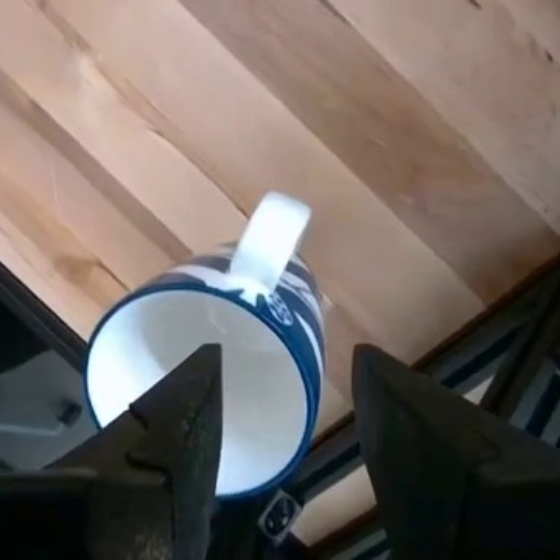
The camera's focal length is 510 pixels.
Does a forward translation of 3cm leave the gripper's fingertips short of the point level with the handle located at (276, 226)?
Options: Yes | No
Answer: Yes
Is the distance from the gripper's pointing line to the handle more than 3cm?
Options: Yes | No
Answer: No
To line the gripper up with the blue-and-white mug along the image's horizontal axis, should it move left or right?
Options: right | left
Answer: left
